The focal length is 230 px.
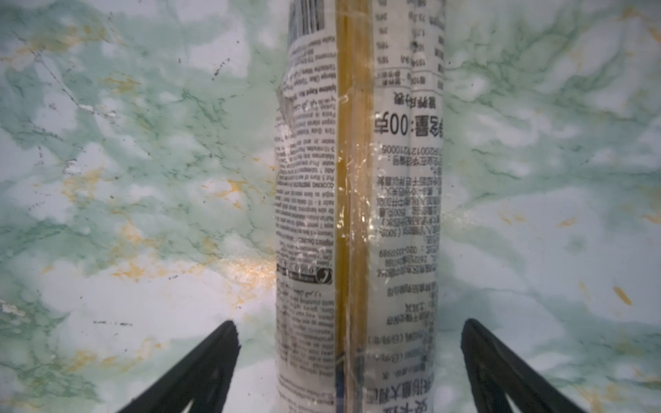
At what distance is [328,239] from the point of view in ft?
0.301

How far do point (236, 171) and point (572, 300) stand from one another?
194mm

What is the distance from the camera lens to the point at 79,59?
0.139m

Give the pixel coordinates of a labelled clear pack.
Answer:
(357, 178)

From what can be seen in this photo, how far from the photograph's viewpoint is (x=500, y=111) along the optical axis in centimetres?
11.9

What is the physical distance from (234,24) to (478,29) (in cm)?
13.1

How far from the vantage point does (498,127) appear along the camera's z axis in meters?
0.120

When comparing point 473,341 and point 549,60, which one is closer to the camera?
point 473,341

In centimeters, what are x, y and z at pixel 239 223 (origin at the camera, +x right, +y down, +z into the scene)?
(-6.0, 1.1, 13.6)

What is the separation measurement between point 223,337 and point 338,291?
46 millimetres

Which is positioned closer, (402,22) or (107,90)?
(402,22)

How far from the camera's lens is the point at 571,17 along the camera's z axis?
11.4 centimetres

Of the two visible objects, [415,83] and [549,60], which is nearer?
[415,83]

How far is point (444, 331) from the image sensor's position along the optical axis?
0.420 ft

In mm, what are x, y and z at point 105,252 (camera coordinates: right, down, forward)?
(-148, 29, 145)

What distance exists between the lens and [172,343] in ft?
0.475

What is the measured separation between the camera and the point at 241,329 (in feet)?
0.460

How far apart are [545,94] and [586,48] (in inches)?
1.08
